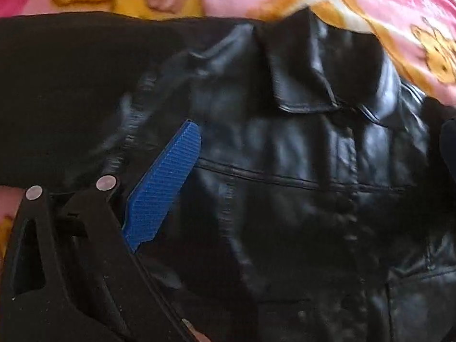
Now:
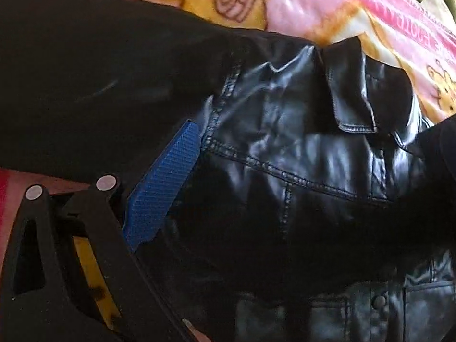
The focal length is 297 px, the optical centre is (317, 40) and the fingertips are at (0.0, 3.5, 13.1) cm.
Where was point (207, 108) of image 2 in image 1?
[127, 106]
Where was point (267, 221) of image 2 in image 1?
[203, 219]
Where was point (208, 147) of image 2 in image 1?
[131, 146]
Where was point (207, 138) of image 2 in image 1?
[129, 137]
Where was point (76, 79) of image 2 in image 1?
[14, 96]
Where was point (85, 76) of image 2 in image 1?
[21, 92]
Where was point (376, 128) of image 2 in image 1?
[337, 104]
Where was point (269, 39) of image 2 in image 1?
[197, 25]
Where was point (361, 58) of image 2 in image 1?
[312, 29]
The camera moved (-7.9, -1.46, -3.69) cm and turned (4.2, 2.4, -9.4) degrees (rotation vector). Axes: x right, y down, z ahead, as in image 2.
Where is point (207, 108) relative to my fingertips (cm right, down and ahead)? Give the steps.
Match in image 1: (127, 106)
Lens distortion: too large to triangulate
Estimated depth ≈ 22.4 cm
Right of the camera ≈ -8.9 cm
Down from the camera ≈ 5.5 cm
Offset = (right, down, depth) − fingertips = (-8.9, 5.5, 22.4) − (0.0, 3.5, 13.1) = (-8.9, 2.0, 9.3) cm
Between the fingers? no
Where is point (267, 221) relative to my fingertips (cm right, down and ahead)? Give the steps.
Match in image 1: (203, 219)
Lens distortion: too large to triangulate
Estimated depth ≈ 21.7 cm
Right of the camera ≈ -4.3 cm
Down from the camera ≈ 15.4 cm
Offset = (right, down, depth) − fingertips = (-4.3, 15.4, 21.7) − (0.0, 3.5, 13.1) = (-4.3, 11.9, 8.6) cm
Between the fingers? no
